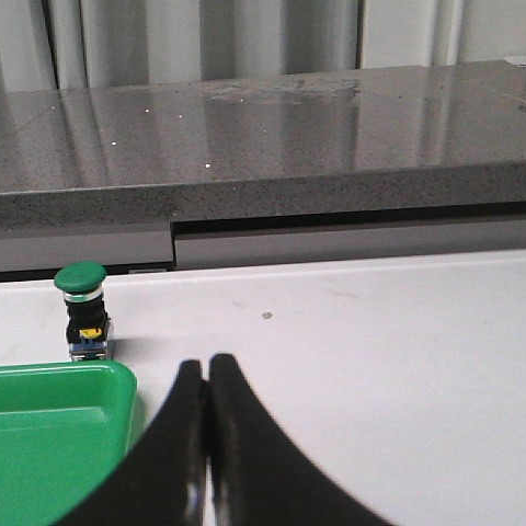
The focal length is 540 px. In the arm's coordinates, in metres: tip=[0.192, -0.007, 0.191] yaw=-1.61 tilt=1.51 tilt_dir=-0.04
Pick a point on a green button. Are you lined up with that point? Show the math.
Green button: at (82, 276)
Going straight down, the gripper lands: below the image
Error right in the image ≈ -0.100 m
Error up in the image ≈ 0.263 m
Image right, in the arm's axes = (cos(yaw), sin(yaw)) = (cos(-1.61), sin(-1.61)) = (-0.039, -0.999)
Image up, in the arm's axes = (-sin(yaw), cos(yaw)) = (0.999, -0.039)
Move = error right × image right + error up × image up = -0.100 × (-0.039, -0.999) + 0.263 × (0.999, -0.039) = (0.267, 0.090) m
New position = tip + move = (0.192, -0.007) + (0.267, 0.090) = (0.459, 0.083) m
Distance to move = √(0.267² + 0.090²) = 0.282 m
Lined up (within 0.02 m)? 0.282 ≥ 0.02, so no
